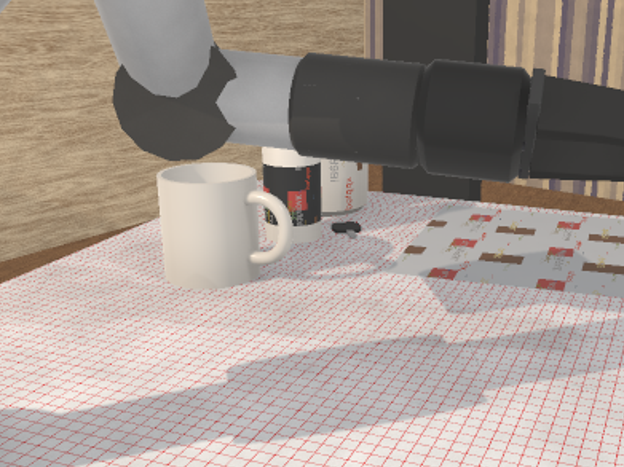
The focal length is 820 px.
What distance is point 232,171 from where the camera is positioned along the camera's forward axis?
2.076ft

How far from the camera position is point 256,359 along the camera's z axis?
18.90 inches

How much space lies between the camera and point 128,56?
41.0 centimetres

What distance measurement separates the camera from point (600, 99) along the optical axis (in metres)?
0.387

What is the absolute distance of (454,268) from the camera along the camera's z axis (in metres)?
0.622

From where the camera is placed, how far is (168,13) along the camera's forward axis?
0.384m

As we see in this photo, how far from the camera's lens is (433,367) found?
0.462 metres

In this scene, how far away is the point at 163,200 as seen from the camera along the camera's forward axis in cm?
58.9

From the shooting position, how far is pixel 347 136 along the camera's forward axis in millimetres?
420
